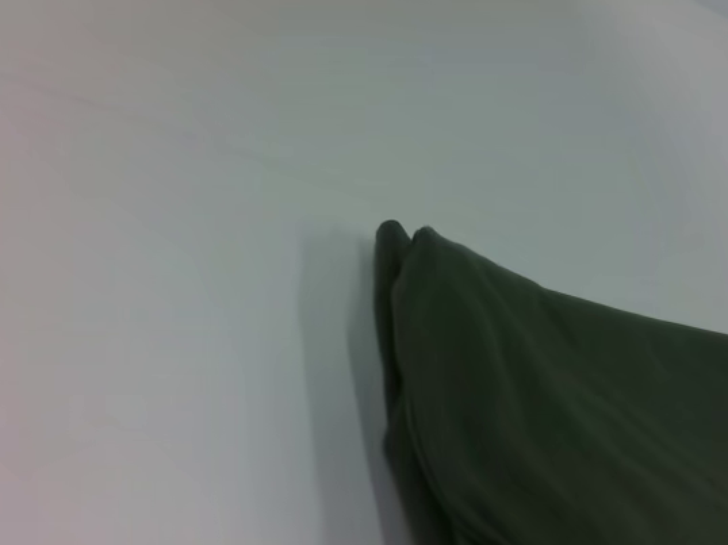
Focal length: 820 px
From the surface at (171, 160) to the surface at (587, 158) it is 280 mm.
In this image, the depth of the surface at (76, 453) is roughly 211 mm.
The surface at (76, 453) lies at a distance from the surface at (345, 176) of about 189 mm.
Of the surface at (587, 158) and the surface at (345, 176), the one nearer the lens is the surface at (345, 176).
